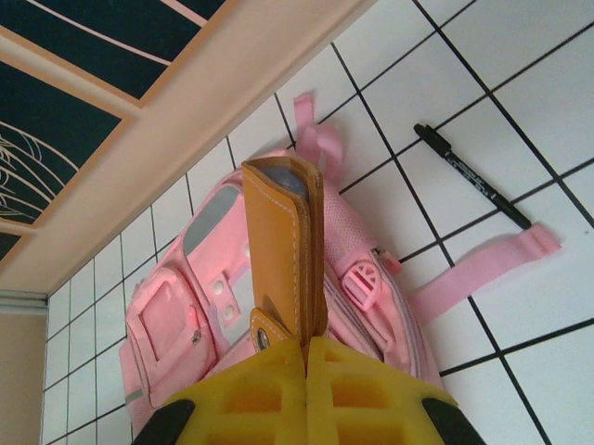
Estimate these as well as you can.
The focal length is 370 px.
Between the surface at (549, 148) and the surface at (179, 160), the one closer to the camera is the surface at (549, 148).
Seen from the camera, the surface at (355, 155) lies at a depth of 40.1 cm.
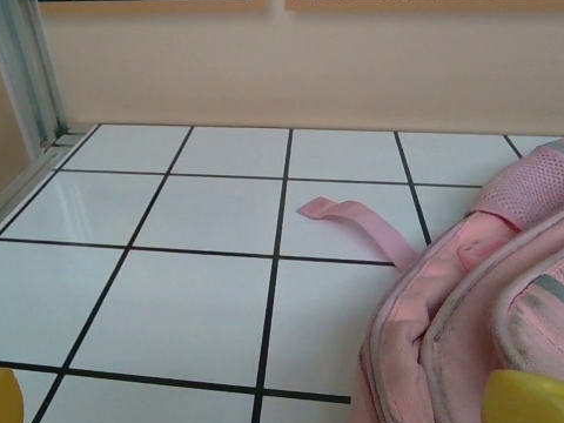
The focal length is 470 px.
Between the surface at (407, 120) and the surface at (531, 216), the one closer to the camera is the surface at (531, 216).
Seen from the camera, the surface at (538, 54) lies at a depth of 45.3 cm.
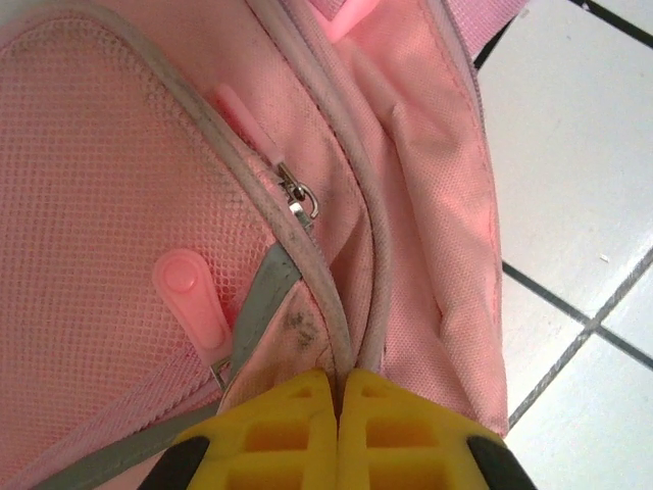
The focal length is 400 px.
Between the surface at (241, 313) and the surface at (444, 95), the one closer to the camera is the surface at (241, 313).
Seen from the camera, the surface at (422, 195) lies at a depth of 11.5 cm.
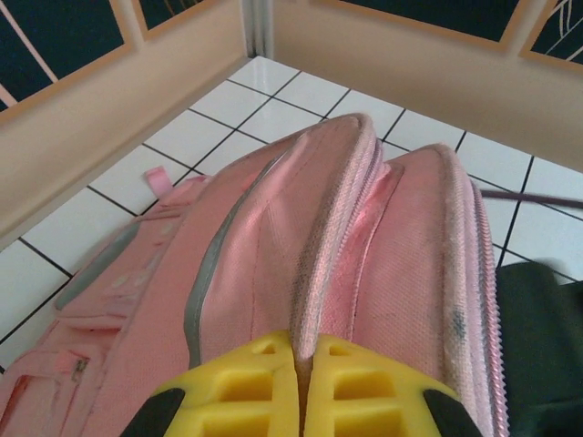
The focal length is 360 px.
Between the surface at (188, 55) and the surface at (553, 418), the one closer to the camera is the surface at (553, 418).
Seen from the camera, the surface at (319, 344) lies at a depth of 8.2 cm.
